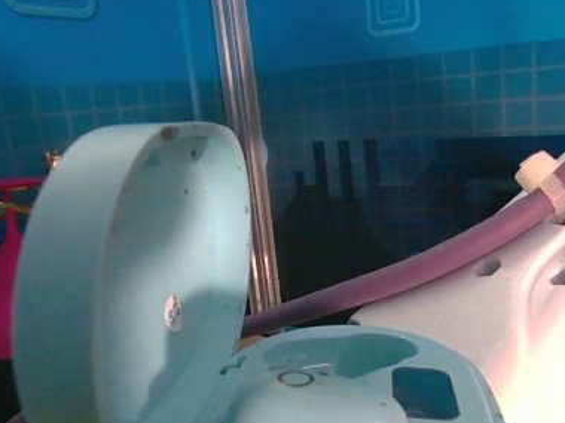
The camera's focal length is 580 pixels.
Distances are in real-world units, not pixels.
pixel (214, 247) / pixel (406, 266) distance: 5.5 cm
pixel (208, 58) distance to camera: 89.5 cm
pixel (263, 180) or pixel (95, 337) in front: Pixel (95, 337)
